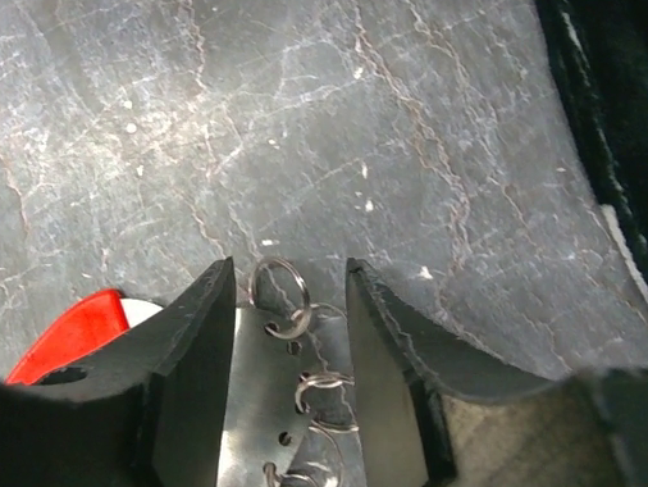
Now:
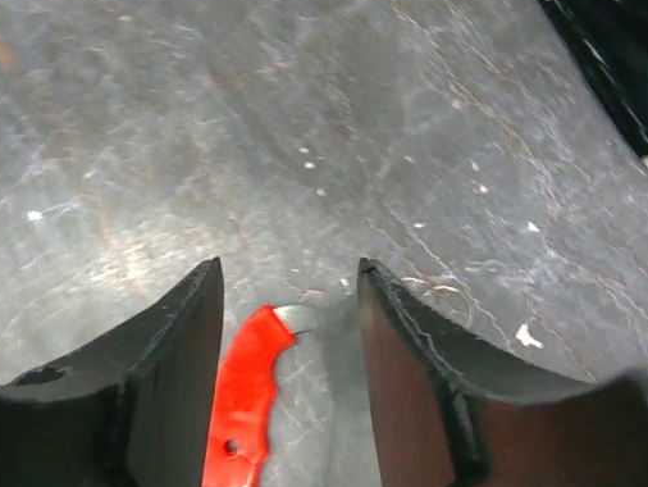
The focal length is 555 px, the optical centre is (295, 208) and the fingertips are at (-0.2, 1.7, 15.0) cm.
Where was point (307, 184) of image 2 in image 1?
[124, 156]
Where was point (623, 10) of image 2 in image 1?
out of view
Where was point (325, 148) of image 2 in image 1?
[160, 107]
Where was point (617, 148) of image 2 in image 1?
[572, 179]
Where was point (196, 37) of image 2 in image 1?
out of view
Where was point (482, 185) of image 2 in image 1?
[368, 200]
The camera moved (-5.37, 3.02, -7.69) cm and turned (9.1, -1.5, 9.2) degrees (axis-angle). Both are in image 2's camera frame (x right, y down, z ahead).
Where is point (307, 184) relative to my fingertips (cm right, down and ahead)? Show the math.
In image 1: (124, 156)
Lens distortion: small
Without the rotation = (124, 156) rotated by (-9.1, 1.5, -9.2) degrees = (140, 271)
Parallax in x = 140 − 307 = -167 px
Pixels from centre = 140 − 295 = -155 px
Depth = (focal length × move right − pixels from centre × move ahead) / parallax = (555 × (-5.37) − (-155) × (-7.69)) / (-167) = (-2980.35 − 1191.95) / (-167) = -4172.3 / (-167) = 25.0 cm
Right of the camera = (x − centre x) × depth / focal length = (307 − 295) × 25.0 / 555 = 0.5 cm
Down from the camera = (y − centre y) × depth / focal length = (184 − 208) × 25.0 / 555 = -1.1 cm
Offset = (right, down, depth) − fingertips = (0.5, -1.1, 25.0) − (-0.2, 1.7, 15.0) = (0.7, -2.8, 10.0) cm
Is that point where the fingertips would close? no
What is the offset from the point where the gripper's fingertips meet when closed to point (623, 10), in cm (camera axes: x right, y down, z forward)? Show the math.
In image 1: out of view, so can't triangulate
Depth by eye ≈ 21.9 cm
Right of the camera ≈ 13.1 cm
Down from the camera ≈ -7.9 cm
Offset = (right, down, depth) − fingertips = (13.1, -7.9, 21.9) − (-0.2, 1.7, 15.0) = (13.3, -9.6, 6.9) cm
Is that point where the fingertips would close? no
